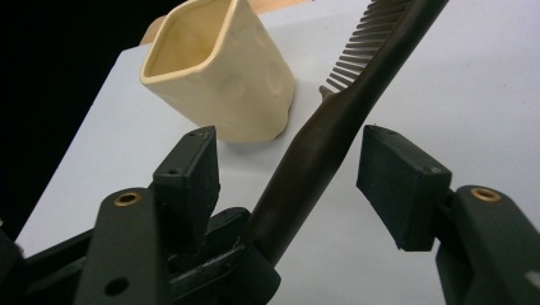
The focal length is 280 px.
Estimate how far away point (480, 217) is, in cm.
6.0
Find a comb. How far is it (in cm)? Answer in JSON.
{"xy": [396, 22], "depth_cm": 7.8}
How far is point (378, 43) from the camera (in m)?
0.08
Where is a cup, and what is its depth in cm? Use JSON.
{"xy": [217, 71], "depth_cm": 18.4}
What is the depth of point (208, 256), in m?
0.12
